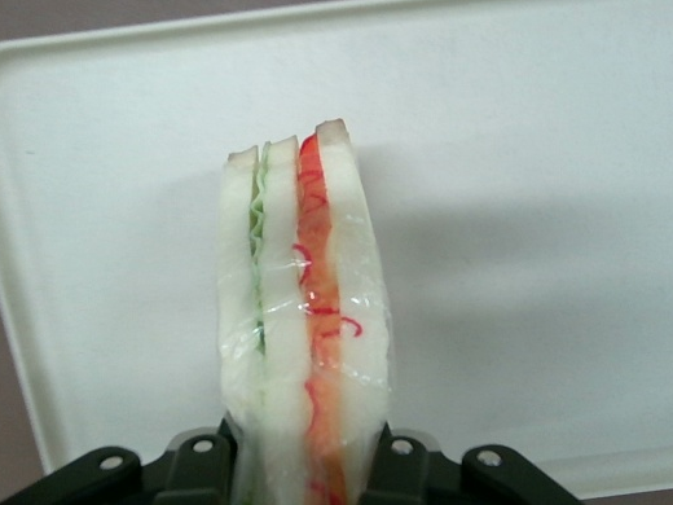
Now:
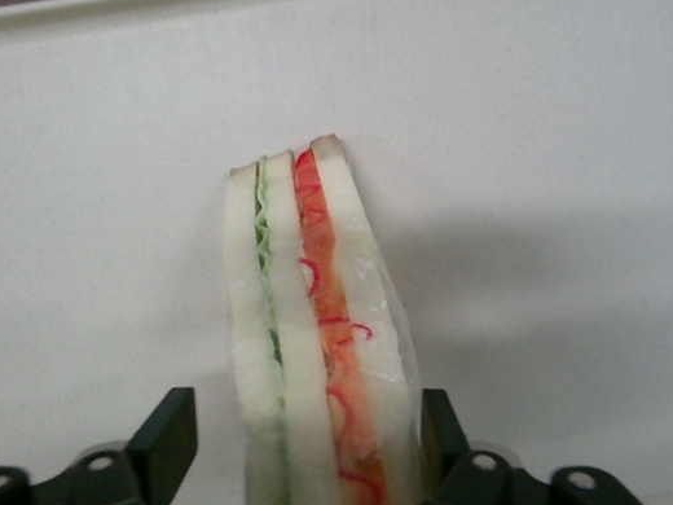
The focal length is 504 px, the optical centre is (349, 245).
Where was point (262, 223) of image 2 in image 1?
moved
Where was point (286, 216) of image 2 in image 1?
moved
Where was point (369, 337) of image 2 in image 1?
moved
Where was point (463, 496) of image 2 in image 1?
on the gripper
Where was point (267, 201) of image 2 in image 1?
moved
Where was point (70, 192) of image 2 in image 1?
[190, 177]
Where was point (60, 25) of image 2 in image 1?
[190, 38]
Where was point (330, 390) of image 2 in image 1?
moved
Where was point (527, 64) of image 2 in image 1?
[578, 85]
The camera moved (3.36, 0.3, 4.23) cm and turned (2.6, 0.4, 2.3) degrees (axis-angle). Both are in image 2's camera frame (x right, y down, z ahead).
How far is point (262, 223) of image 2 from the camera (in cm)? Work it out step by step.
Match in image 1: it moved, so can't triangulate
Estimated depth: about 16.7 cm
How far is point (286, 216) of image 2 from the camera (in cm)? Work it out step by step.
Match in image 1: it moved, so can't triangulate
Estimated depth: about 16.6 cm
